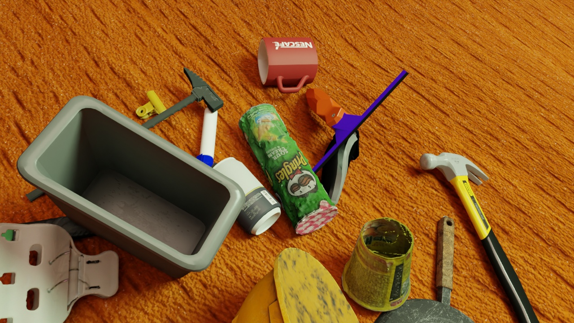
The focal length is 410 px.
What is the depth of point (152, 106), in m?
0.68
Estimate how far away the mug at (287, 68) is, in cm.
79.0
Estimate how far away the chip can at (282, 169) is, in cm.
65.9
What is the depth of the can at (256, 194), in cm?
62.5
